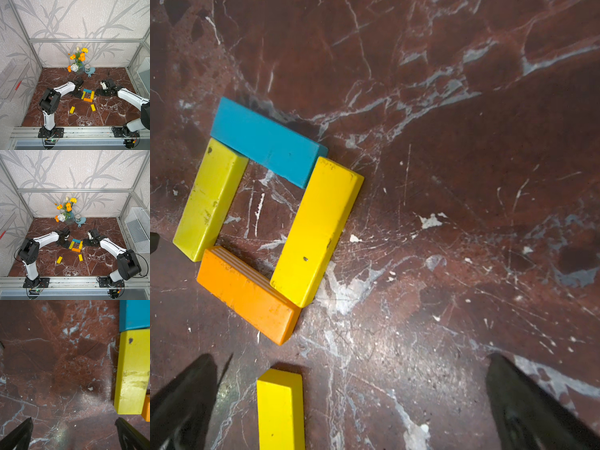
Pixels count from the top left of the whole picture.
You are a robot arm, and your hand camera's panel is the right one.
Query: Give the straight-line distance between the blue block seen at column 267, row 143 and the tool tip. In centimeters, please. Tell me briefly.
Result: Around 14.3cm, I'd say.
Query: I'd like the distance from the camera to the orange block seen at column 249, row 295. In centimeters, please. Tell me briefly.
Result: Roughly 19.7cm from the viewpoint.
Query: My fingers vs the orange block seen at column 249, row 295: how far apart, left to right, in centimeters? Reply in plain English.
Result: 7.4cm left to line up with the orange block seen at column 249, row 295.
